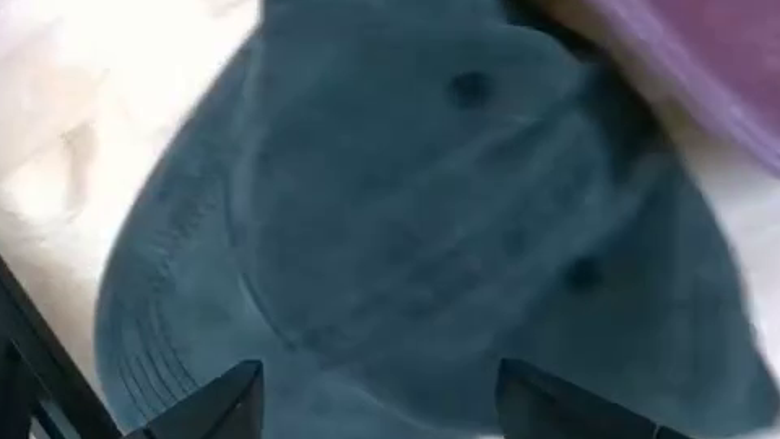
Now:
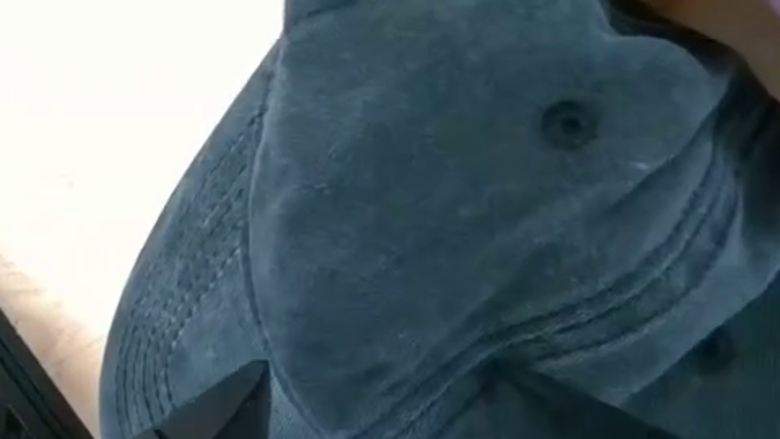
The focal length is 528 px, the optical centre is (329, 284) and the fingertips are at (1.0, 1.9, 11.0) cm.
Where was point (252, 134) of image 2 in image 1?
[234, 97]
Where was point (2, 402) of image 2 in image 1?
[4, 335]
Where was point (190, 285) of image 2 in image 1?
[179, 223]
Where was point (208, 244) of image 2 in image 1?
[194, 189]
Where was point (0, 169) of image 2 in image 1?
[5, 130]
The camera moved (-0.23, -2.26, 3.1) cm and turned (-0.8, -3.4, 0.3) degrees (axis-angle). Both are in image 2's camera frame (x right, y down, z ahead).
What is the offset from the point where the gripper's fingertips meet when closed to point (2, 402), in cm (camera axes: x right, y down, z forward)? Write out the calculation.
Match in image 1: (4, 335)
Lens distortion: small
With the camera's turn undone = (4, 335) rotated by (0.8, 3.4, -0.3) degrees = (46, 328)
Disparity in y = 328 - 402 = -74 px
Pixels from centre = 328 - 284 = 44 px
Depth = (focal length * move down - pixels from centre * move ahead) / disparity = (528 * (-2.26) - 44 * 3.1) / (-74) = (-1193.28 - 136.4) / (-74) = -1329.68 / (-74) = 18.0 cm
Right of the camera ~ -11.3 cm
Down from the camera ~ 4.1 cm
From the fingertips = (right, down, depth) - fingertips = (-11.3, 4.1, 18.0) - (1.0, 1.9, 11.0) = (-12.3, 2.2, 7.0) cm
Between the fingers? no
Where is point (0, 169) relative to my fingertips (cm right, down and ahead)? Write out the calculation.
Match in image 1: (5, 130)
Lens distortion: small
With the camera's turn undone = (5, 130) rotated by (0.8, 3.4, -0.3) degrees = (45, 129)
Disparity in x = 45 - 0 = 45 px
Pixels from centre = 45 - 329 = -284 px
Depth = (focal length * move right - pixels from centre * move ahead) / disparity = (528 * (-0.23) - (-284) * 3.1) / 45 = (-121.44 - (-880.4)) / 45 = 758.96 / 45 = 16.9 cm
Right of the camera = (x - centre x) * depth / focal length = (0 - 329) * 16.9 / 528 = -10.5 cm
Down from the camera = (y - centre y) * depth / focal length = (169 - 284) * 16.9 / 528 = -3.7 cm
From the fingertips = (right, down, depth) - fingertips = (-10.5, -3.7, 16.9) - (1.0, 1.9, 11.0) = (-11.5, -5.6, 5.9) cm
Between the fingers? no
